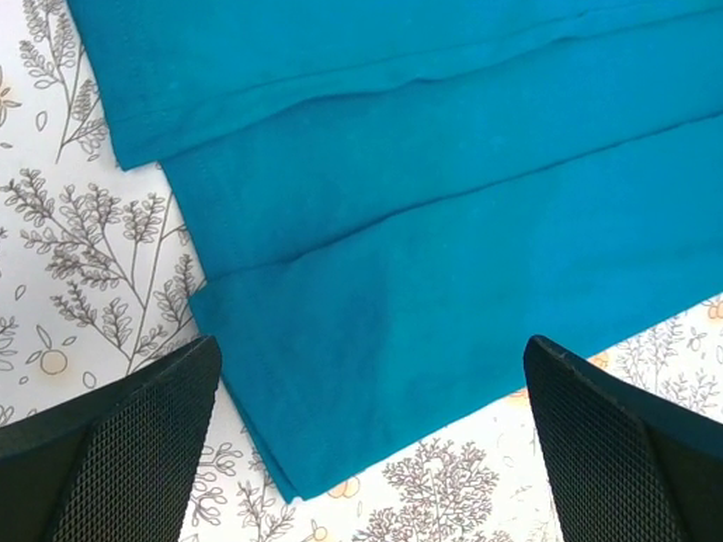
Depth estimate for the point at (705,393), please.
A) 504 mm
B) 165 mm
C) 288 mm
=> C
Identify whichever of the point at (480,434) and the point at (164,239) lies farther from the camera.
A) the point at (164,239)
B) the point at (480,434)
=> B
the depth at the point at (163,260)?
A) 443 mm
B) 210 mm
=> B
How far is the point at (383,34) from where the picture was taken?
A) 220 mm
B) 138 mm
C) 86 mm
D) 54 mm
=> A
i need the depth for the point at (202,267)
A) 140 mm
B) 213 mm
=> B
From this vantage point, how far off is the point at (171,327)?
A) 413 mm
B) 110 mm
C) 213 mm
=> C
